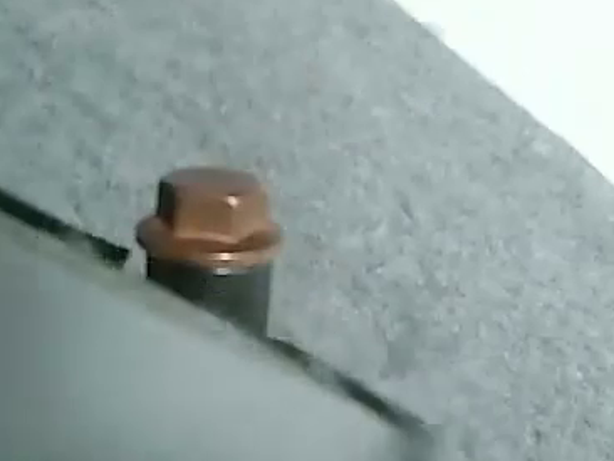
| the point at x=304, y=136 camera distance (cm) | 34.0 |
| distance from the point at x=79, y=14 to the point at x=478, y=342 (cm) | 21.6 |
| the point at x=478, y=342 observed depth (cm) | 30.7 |
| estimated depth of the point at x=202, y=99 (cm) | 32.1 |
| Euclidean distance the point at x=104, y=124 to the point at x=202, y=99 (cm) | 5.4 |
